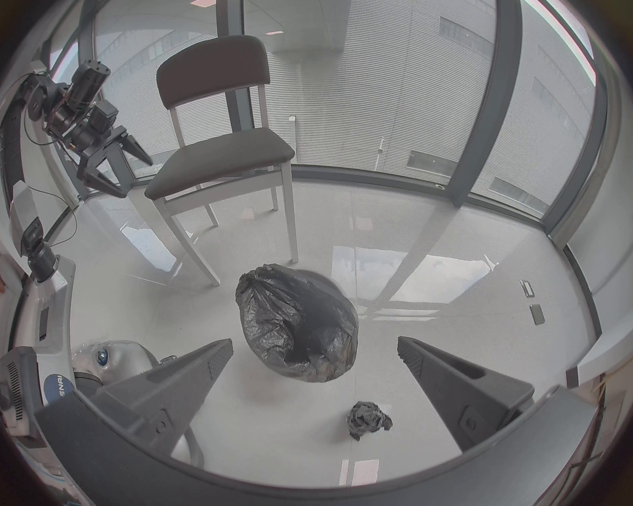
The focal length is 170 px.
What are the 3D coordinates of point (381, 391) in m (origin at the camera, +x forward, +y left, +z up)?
(0.426, -0.199, -0.419)

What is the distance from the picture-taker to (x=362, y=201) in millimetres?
1003

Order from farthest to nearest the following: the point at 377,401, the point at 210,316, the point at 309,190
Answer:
1. the point at 309,190
2. the point at 210,316
3. the point at 377,401

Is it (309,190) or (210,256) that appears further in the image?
(309,190)

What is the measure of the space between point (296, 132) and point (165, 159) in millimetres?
1146

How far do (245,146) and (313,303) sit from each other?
0.439 metres

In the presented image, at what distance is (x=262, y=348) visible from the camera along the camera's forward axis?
0.941 ft

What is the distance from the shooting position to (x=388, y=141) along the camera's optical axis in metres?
0.958

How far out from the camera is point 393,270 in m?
0.700

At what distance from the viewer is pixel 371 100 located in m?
0.785

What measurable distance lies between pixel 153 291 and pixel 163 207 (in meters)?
0.519

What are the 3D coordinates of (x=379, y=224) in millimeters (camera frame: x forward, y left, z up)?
(881, -327, 151)

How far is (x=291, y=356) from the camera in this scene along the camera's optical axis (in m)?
0.289

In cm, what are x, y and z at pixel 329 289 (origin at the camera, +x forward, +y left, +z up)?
(36.9, -2.7, -7.9)

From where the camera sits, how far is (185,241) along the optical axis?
44.5cm

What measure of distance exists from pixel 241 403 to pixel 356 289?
0.547 metres

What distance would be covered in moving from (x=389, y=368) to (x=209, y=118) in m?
1.625

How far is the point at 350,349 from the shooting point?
0.329m

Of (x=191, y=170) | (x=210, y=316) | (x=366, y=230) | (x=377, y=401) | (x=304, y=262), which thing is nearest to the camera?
(x=191, y=170)

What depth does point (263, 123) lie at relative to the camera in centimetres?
59.5

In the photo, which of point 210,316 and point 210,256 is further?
point 210,256

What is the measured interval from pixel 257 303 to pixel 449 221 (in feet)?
3.780
